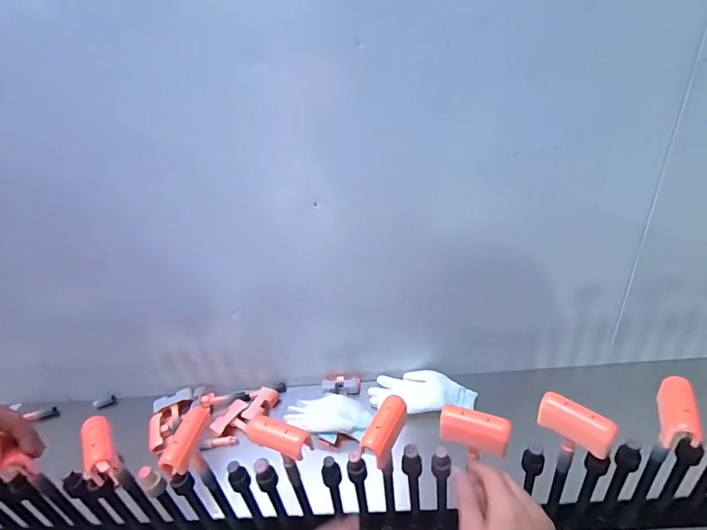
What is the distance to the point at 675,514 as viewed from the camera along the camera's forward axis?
54.5 centimetres

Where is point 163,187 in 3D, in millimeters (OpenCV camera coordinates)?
(-554, -228, 1206)

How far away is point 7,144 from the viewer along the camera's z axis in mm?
807

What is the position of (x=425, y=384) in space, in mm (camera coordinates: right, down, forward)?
(144, 236, 787)

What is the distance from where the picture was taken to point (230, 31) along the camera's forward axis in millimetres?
1168

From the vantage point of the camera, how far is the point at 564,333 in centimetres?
78.0

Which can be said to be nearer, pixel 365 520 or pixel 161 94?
pixel 365 520

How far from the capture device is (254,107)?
137.0 cm

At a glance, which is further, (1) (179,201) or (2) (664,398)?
(1) (179,201)

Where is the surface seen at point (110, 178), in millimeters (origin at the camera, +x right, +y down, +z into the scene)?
(-620, -220, 1061)

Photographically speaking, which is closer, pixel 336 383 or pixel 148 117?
pixel 336 383

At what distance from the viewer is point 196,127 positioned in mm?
1241

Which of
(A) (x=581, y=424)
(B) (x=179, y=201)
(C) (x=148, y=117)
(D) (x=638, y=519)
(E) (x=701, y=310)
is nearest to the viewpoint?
(A) (x=581, y=424)

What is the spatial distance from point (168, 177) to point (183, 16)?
426 millimetres

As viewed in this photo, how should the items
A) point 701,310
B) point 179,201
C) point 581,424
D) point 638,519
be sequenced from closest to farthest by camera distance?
point 581,424
point 638,519
point 701,310
point 179,201

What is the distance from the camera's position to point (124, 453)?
0.919 meters

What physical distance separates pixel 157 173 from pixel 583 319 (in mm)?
1151

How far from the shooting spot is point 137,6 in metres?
0.912

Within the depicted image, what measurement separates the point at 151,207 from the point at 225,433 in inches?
28.91

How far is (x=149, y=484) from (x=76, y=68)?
82.7 cm

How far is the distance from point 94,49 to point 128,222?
17.45 inches

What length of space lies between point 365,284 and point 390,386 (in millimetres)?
268

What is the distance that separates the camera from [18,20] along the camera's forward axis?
2.299 feet
